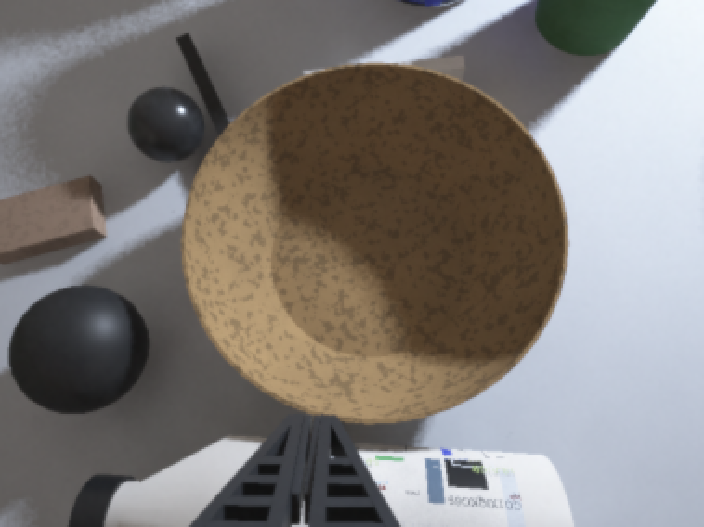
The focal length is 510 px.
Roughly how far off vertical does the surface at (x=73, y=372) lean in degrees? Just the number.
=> 53
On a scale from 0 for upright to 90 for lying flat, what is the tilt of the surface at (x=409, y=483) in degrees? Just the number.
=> 48
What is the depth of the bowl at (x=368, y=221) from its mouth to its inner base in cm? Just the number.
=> 4.6
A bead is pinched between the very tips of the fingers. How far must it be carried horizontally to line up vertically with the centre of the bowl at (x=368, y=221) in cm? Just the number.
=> 8.3
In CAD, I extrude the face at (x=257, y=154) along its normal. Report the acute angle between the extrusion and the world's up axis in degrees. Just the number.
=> 59
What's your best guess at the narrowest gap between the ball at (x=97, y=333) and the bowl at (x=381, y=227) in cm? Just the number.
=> 3.3
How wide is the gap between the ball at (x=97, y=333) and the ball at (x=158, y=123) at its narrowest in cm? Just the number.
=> 7.4
